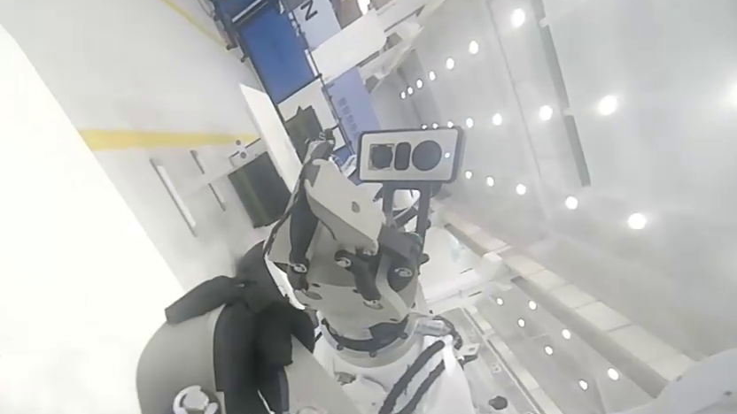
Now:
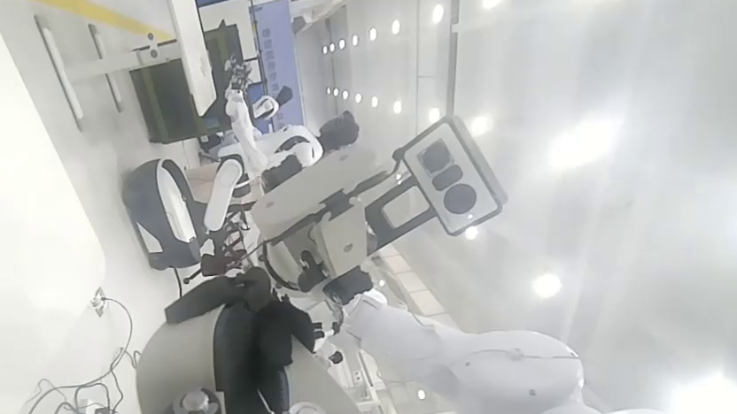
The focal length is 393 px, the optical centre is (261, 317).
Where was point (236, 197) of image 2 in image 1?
hidden
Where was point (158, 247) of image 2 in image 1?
hidden
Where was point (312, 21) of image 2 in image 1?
[384, 76]
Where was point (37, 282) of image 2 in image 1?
hidden
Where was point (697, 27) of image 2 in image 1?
out of view
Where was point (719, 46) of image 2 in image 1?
out of view
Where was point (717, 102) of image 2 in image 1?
out of view
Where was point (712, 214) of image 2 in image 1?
out of view
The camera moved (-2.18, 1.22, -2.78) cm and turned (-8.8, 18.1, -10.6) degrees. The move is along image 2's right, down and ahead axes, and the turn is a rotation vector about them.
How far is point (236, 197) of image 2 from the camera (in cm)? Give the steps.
Match in image 1: hidden, so can't triangulate
Estimated depth: about 277.8 cm
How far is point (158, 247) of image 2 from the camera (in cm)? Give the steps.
Match in image 1: hidden, so can't triangulate
Estimated depth: about 255.0 cm
